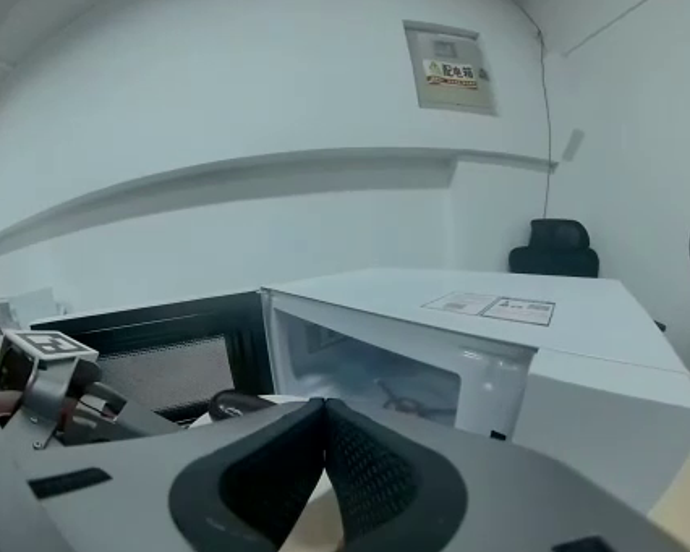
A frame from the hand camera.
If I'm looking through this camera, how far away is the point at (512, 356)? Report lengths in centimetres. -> 11.8 centimetres
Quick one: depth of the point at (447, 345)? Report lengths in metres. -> 0.149 metres
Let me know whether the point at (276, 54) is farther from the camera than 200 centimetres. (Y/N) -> N
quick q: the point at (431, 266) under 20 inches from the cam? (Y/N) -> N
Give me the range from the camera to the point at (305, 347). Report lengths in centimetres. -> 42.6 centimetres
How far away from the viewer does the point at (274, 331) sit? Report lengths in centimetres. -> 35.9 centimetres
